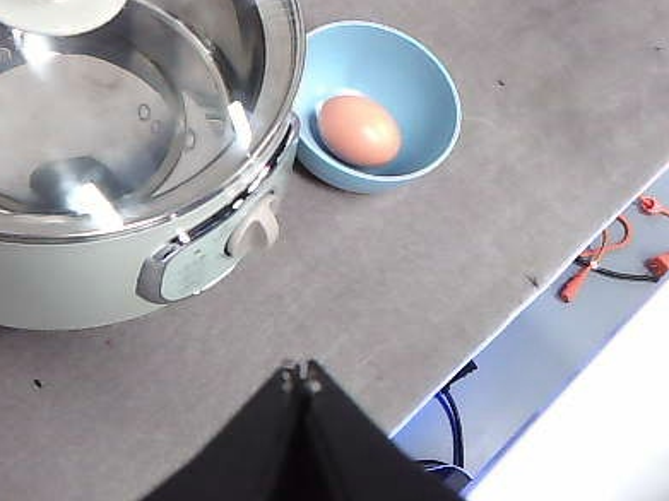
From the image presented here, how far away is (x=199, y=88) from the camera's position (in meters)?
0.472

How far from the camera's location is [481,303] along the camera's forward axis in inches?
19.95

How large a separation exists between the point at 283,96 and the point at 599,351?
283 mm

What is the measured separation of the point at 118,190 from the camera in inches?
17.61

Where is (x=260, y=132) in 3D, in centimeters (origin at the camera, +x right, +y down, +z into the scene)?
(-3.6, -5.7, 37.4)

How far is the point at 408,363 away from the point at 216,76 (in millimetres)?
212

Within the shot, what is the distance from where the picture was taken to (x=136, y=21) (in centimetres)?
46.5

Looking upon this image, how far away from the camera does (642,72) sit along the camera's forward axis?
0.623m

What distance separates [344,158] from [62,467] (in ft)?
0.808

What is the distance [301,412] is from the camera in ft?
0.367

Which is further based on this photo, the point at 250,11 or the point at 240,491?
the point at 250,11

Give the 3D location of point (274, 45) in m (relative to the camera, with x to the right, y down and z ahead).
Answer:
(-0.031, -0.106, 0.397)

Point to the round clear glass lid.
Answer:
(35, 31)

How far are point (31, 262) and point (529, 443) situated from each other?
0.312 m

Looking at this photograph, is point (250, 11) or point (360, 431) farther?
point (250, 11)

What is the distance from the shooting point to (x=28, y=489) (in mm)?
402

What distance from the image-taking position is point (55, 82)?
46.0cm
